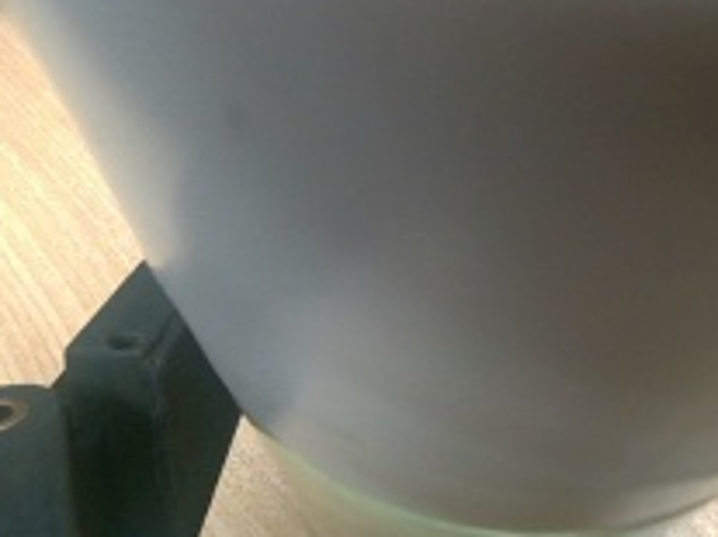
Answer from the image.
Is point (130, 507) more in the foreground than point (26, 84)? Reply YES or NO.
YES
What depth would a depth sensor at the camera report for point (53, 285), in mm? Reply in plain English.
Approximately 160 mm.
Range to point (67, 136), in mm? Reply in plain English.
It's roughly 179 mm from the lens.
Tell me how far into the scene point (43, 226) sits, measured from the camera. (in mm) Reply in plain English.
Approximately 168 mm.
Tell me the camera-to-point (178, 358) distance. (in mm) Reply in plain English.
76 mm, roughly.
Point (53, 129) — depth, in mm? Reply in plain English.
Approximately 180 mm.
